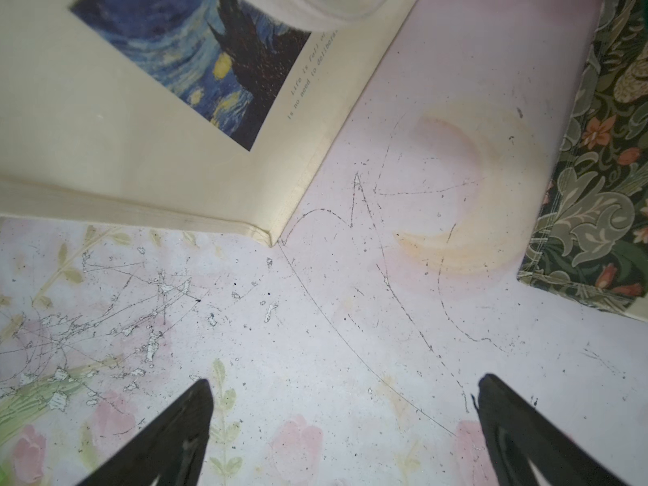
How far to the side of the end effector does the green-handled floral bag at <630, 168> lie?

right 19.3 cm

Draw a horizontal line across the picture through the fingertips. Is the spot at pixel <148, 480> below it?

yes

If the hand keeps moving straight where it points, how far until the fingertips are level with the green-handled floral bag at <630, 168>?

12.3 cm

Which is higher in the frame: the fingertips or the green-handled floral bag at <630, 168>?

the green-handled floral bag at <630, 168>

